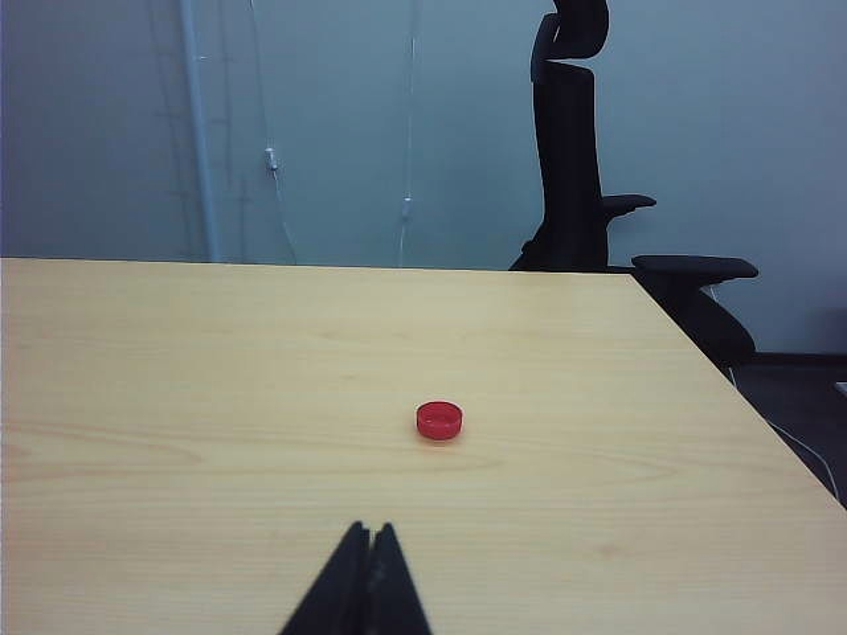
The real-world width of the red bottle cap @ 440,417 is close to three centimetres.
